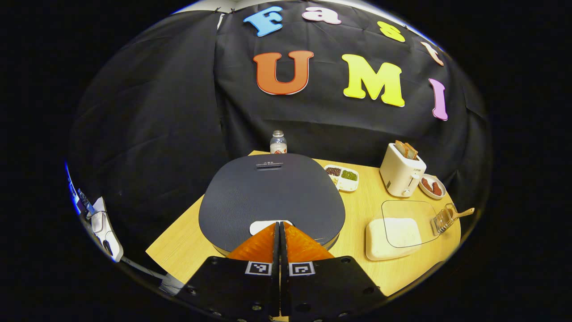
Measured from the camera, the dark grey rice cooker at 272,192 is 19.5 centimetres away.
The 3D distance between the white toaster at 399,173 and the wooden table at 187,241 comes to 69.6 centimetres.
The distance from the camera to the white toaster at 399,173 is 36.6 centimetres.
The range from the camera to the divided dish at 343,177 is 54.0 centimetres.
The real-world distance between the small bottle at 278,142 and the white rice box at 393,233 is approximately 50.2 centimetres.
Of the spot at pixel 268,221 and the spot at pixel 241,254, the shallower in depth is the spot at pixel 241,254.
In the real scene, the divided dish at 343,177 and the spot at pixel 262,126 are separated by 49.9 centimetres, point to point.
From the camera's viewpoint, the closer of the small bottle at 278,142 and the white rice box at 393,233 is the white rice box.
